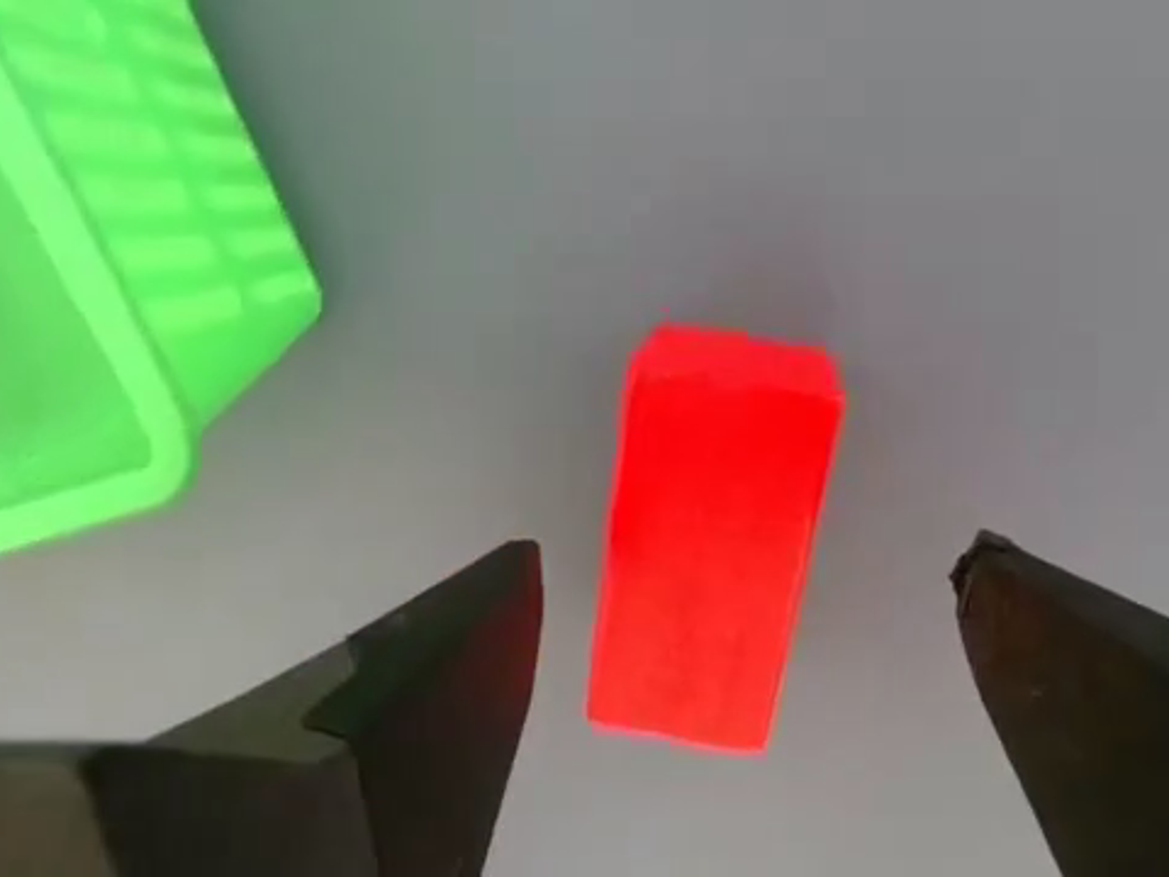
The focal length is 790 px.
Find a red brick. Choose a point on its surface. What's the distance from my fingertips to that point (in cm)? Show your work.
Where the fingertips would meet: at (749, 584), depth ≈ 11.0 cm
Red brick: at (714, 537), depth ≈ 12.0 cm
Ahead = object depth - fingertip depth = 12.0 - 11.0 = 1.0 cm
Right of the fingertips ≈ -0.4 cm
Down from the fingertips ≈ -0.5 cm
Distance = √(ahead² + right² + down²) = √(1.0² + (-0.4)² + (-0.5)²) = 1.2 cm
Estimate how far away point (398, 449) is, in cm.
15.4
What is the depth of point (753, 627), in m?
0.125
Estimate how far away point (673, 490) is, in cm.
11.8
